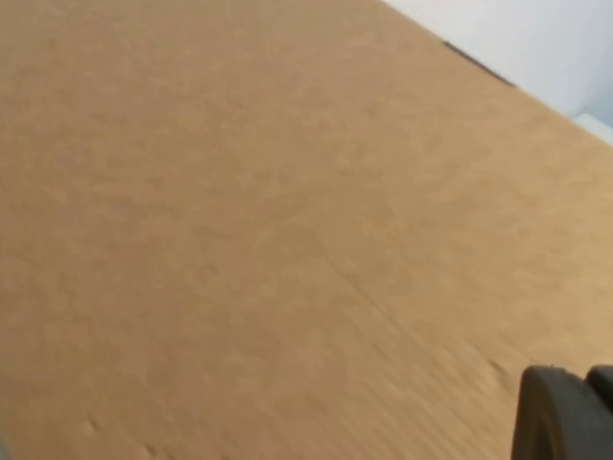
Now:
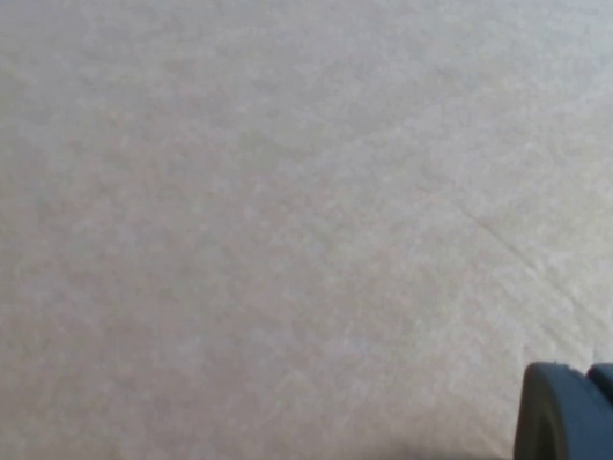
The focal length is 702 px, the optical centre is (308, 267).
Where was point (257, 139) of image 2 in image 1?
[217, 213]
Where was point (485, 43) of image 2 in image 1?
[405, 134]
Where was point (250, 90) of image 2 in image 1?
[217, 180]
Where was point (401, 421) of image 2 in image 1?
[281, 390]
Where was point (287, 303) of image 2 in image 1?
[219, 320]
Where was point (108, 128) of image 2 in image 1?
[117, 211]
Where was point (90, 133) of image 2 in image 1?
[105, 214]
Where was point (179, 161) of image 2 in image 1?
[161, 230]
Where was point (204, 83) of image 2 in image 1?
[185, 177]
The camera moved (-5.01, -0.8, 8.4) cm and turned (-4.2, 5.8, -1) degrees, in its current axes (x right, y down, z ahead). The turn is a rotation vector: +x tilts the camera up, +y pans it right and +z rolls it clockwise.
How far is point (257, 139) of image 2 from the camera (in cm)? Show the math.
Same point in image 1: (217, 213)
Lens distortion: small
Without the rotation = (217, 213) rotated by (4.2, -5.8, 1) degrees = (144, 157)
Parallax in x = 144 - 257 = -113 px
Pixels from centre = 144 - 308 = -164 px
Depth = (focal length * move right - pixels from centre * move ahead) / parallax = (702 * (-5.01) - (-164) * 8.4) / (-113) = (-3517.02 - (-1377.6)) / (-113) = -2139.42 / (-113) = 18.9 cm
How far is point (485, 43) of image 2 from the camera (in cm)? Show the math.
Same point in image 1: (405, 134)
Lens distortion: small
Without the rotation = (405, 134) rotated by (4.2, -5.8, 1) degrees = (337, 82)
Parallax in x = 337 - 485 = -148 px
Pixels from centre = 337 - 308 = 29 px
Depth = (focal length * move right - pixels from centre * move ahead) / parallax = (702 * (-5.01) - 29 * 8.4) / (-148) = (-3517.02 - 243.6) / (-148) = -3760.62 / (-148) = 25.4 cm
